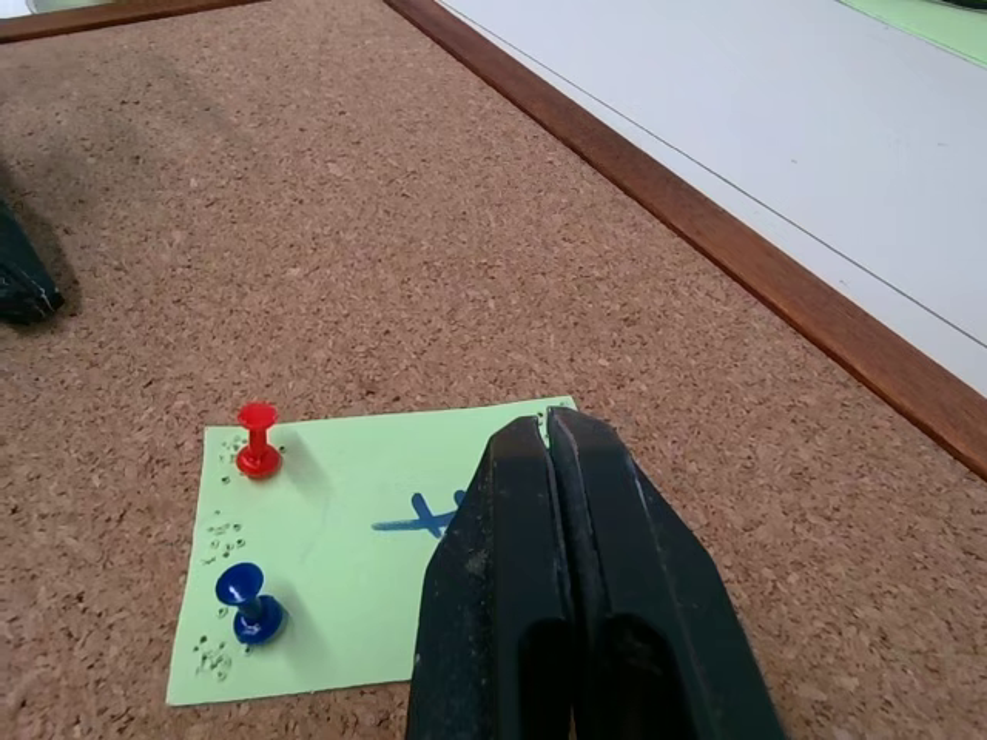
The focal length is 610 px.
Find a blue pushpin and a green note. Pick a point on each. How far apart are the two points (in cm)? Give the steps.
Blue pushpin: pixel (258, 617), depth ≈ 9.6 cm
Green note: pixel (258, 517), depth ≈ 11.1 cm
Difference in the image plane ≈ 1.4 cm
Depth difference = 11.1 - 9.6 = 1.5 cm
Distance = √(difference in the image plane² + depth difference²) = √(1.4² + 1.5²) = 2.1 cm
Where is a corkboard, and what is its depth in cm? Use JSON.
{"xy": [279, 204], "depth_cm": 17.0}
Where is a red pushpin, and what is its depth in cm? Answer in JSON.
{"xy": [258, 461], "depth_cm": 11.5}
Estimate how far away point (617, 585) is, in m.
0.060
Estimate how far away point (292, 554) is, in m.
0.107
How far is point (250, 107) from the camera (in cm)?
20.5
